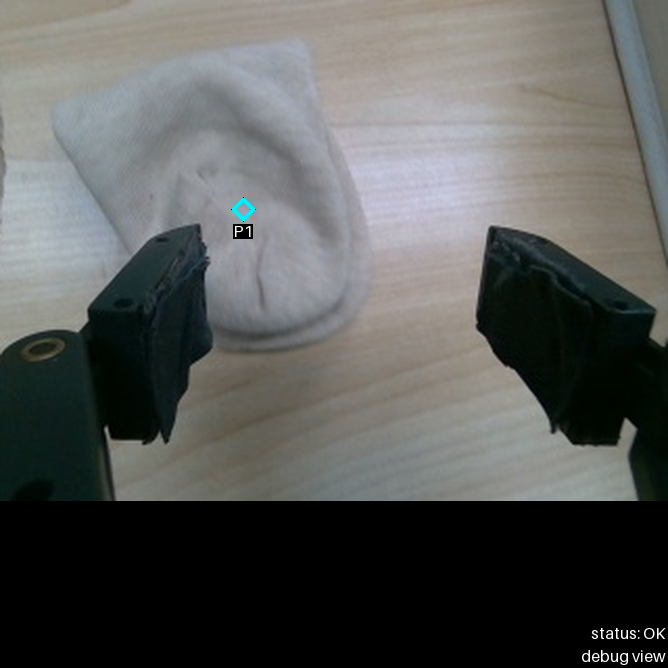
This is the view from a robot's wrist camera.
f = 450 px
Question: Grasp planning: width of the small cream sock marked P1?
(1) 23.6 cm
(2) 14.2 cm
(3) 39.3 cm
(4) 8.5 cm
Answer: (4) 8.5 cm

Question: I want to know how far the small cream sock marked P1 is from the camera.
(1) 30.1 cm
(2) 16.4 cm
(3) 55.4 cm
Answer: (2) 16.4 cm

